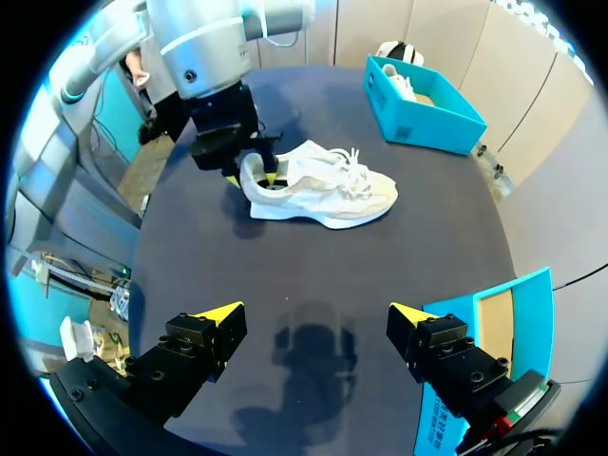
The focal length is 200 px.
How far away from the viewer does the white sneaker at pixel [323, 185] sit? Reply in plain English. Roughly 294 millimeters.
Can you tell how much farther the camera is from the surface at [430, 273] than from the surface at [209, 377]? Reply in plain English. Just about 280 millimeters.
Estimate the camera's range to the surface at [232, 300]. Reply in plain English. 317 millimeters from the camera.
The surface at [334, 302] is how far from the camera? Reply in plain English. 321 millimeters or so.
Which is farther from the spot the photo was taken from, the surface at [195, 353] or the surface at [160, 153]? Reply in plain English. The surface at [160, 153], by depth.
